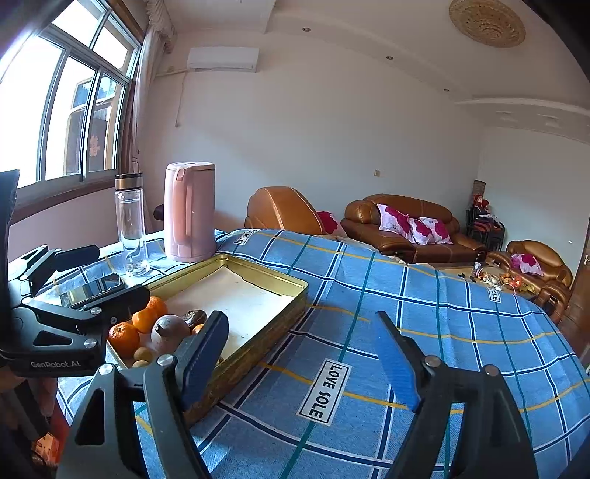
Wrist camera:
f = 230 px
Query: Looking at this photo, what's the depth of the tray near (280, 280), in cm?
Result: 39.4 cm
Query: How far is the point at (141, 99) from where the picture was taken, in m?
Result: 1.412 m
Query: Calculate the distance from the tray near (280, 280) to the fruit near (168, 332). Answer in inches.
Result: 8.6 in
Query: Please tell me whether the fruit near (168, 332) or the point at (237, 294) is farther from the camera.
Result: the point at (237, 294)
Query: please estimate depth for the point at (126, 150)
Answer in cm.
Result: 156.2 cm
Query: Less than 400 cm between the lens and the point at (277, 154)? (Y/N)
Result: Y
